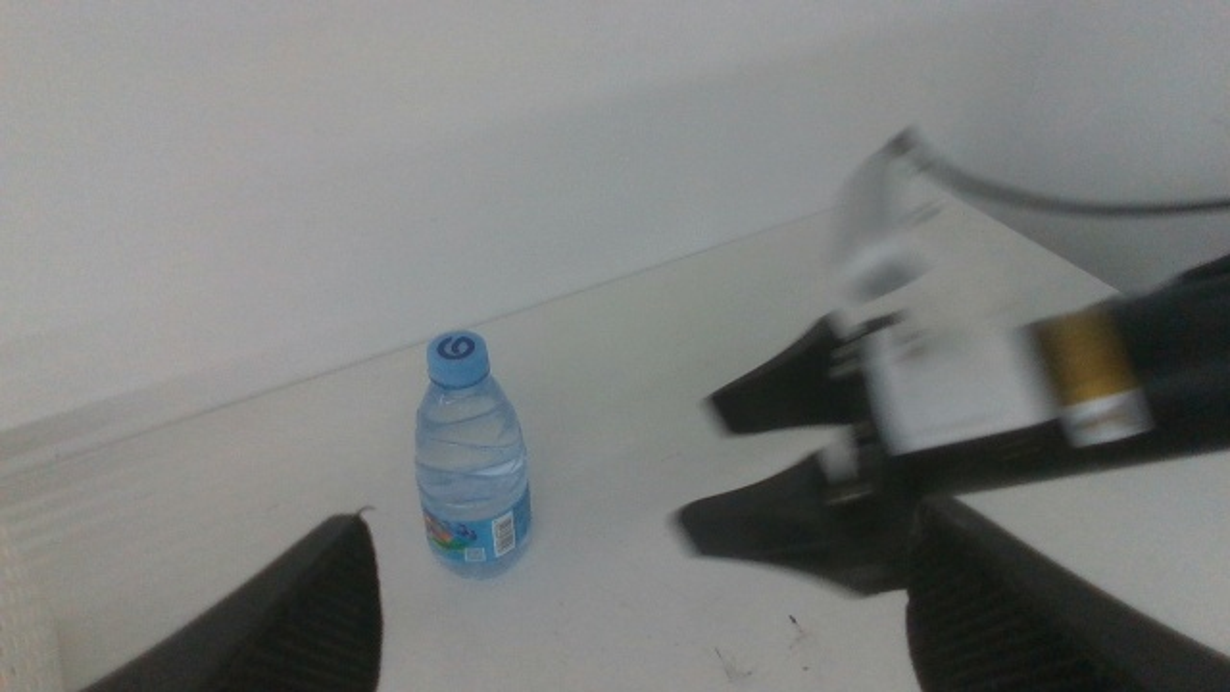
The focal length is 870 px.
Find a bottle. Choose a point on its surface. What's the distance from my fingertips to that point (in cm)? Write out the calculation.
Where the fingertips would meet: at (652, 558), depth: about 11.9 cm
Bottle: at (471, 471), depth: about 47.4 cm
Forward = object depth - fingertip depth = 47.4 - 11.9 = 35.5 cm
Right of the fingertips: about -8.7 cm
Down from the fingertips: about 3.8 cm
Total distance = sqrt(forward^2 + right^2 + down^2) = sqrt(35.5^2 + (-8.7)^2 + 3.8^2) = 36.7 cm
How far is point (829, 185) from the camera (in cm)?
85.0
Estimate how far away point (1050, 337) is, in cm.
27.9
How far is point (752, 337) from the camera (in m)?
0.714
